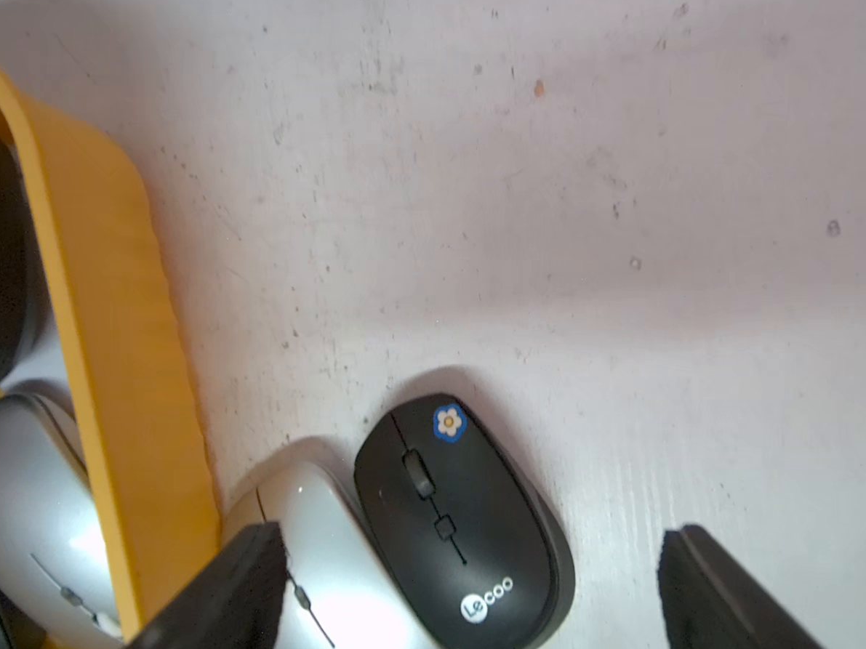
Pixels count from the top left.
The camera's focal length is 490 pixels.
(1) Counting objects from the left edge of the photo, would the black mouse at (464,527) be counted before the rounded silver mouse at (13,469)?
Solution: no
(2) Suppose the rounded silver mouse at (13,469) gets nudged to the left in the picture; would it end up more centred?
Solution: no
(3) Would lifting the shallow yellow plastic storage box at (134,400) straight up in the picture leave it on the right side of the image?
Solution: no
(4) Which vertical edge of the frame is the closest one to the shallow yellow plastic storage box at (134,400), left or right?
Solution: left
